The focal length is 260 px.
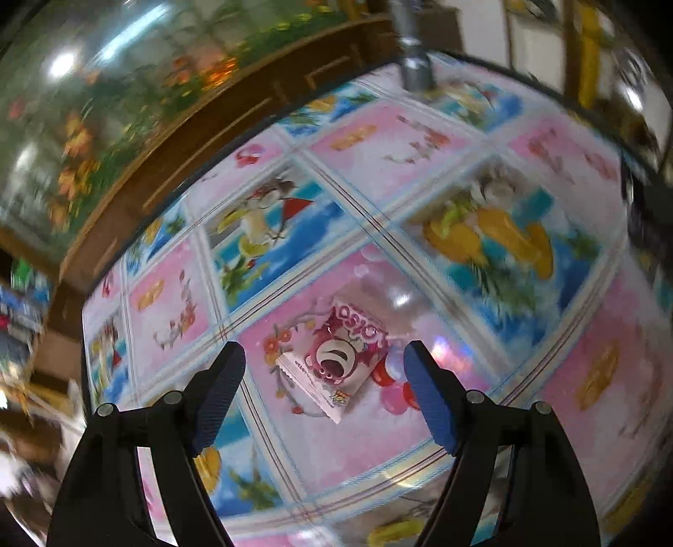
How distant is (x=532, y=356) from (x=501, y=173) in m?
0.147

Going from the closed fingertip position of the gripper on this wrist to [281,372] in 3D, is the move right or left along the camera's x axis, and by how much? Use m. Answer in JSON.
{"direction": "left", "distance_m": 0.028}

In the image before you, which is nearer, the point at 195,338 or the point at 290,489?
the point at 290,489

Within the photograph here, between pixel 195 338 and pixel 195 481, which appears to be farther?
pixel 195 338

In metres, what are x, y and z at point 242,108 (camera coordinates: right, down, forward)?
(-0.319, -0.653, 0.824)

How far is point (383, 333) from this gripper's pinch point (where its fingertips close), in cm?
3.3

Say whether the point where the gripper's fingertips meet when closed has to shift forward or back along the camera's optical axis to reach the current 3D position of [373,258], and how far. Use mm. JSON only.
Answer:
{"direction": "forward", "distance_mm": 47}

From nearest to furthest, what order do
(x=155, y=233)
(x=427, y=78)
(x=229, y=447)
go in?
1. (x=229, y=447)
2. (x=427, y=78)
3. (x=155, y=233)

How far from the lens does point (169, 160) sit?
792mm

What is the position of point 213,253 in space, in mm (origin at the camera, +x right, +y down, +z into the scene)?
(-110, -23, 242)

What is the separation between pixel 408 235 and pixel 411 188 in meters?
0.047

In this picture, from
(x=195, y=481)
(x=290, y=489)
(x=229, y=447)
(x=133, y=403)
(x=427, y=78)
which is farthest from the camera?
(x=427, y=78)

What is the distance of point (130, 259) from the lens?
301mm

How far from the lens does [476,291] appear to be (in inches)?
5.53

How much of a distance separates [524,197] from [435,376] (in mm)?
167

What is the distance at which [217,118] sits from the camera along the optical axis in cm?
79.6

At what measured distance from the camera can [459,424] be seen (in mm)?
61

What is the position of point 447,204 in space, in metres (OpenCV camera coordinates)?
(0.093, -0.054, 0.174)

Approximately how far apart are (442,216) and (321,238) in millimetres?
94

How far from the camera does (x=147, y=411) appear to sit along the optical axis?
6.0 centimetres

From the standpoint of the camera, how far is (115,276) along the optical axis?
11.90 inches

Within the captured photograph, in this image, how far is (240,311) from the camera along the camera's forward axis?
0.198 meters

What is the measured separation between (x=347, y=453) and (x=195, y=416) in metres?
0.101

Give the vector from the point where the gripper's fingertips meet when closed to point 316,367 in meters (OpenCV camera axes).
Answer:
(-0.004, 0.015, 0.004)

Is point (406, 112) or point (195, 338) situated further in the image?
point (406, 112)

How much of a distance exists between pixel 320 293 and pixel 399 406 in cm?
9.1

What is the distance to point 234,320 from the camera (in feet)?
0.644
